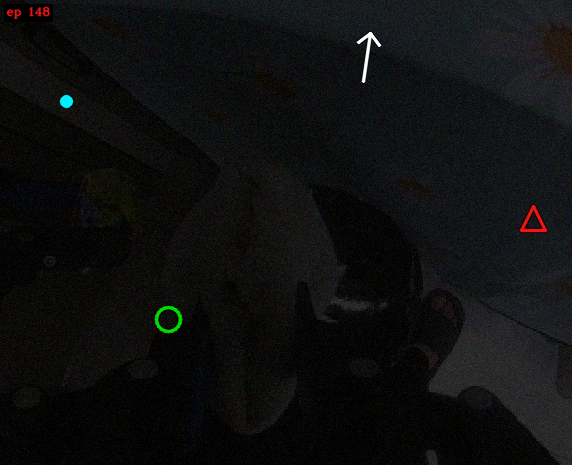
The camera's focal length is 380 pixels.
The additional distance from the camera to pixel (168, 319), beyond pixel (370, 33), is 0.963 m.
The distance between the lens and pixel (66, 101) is 0.714 m.
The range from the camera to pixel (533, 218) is 0.143 m.
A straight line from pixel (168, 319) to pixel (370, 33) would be 1.075 m long.
